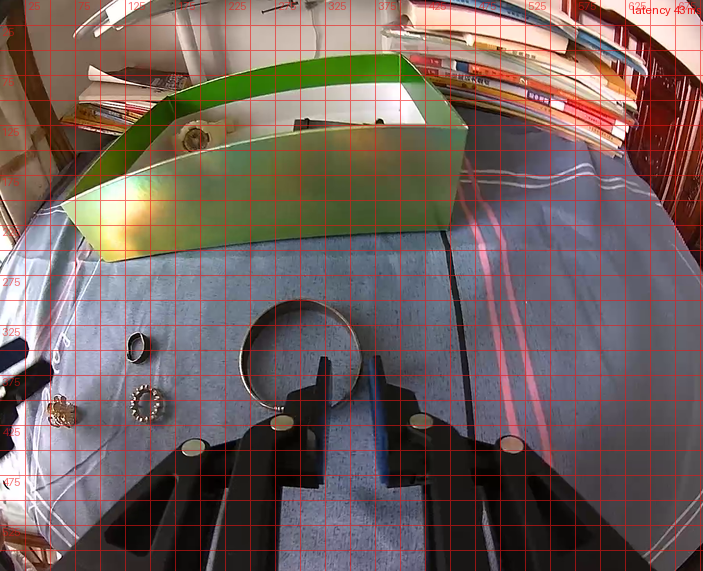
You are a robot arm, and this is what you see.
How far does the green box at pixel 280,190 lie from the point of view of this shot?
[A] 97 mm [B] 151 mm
B
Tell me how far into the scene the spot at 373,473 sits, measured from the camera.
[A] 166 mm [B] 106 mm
B
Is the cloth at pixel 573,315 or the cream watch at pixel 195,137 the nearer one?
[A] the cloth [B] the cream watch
A
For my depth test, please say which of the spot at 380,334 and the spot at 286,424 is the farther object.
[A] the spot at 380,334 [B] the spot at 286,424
A
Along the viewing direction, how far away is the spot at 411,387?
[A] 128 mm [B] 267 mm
A
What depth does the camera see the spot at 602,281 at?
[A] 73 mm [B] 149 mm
B
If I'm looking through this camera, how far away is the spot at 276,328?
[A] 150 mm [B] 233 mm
A
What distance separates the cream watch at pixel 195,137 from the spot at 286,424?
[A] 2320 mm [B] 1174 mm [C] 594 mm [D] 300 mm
D
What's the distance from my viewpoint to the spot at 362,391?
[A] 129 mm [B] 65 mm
A
